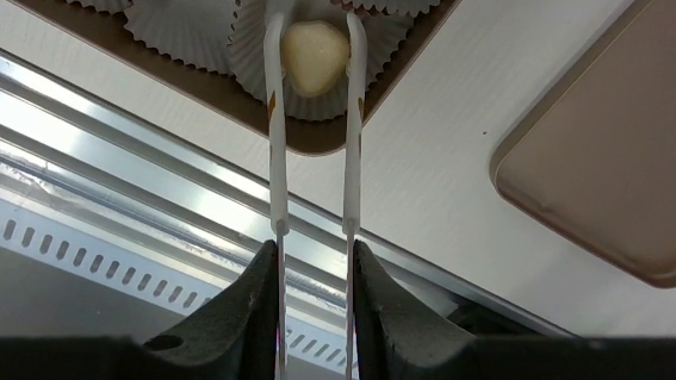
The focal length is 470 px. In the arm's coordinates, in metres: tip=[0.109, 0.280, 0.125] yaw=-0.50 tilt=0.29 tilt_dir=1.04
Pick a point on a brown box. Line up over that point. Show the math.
Brown box: pixel (219, 92)
Going straight down, the gripper lands at: (314, 148)
Offset right in the picture ≈ -0.042 m
Offset up in the picture ≈ 0.022 m
Picture right, in the arm's axes = (cos(yaw), sin(yaw)) = (cos(-0.50), sin(-0.50)) = (0.878, -0.479)
Picture up, in the arm's axes = (-sin(yaw), cos(yaw)) = (0.479, 0.878)
Move = offset right × picture right + offset up × picture up = -0.042 × (0.878, -0.479) + 0.022 × (0.479, 0.878) = (-0.026, 0.039) m
New position = tip + move = (0.109, 0.280) + (-0.026, 0.039) = (0.083, 0.319) m
Length of the move = √((-0.026)² + 0.039²) = 0.047 m
Already lined up (within 0.02 m)? 0.047 ≥ 0.02, so no
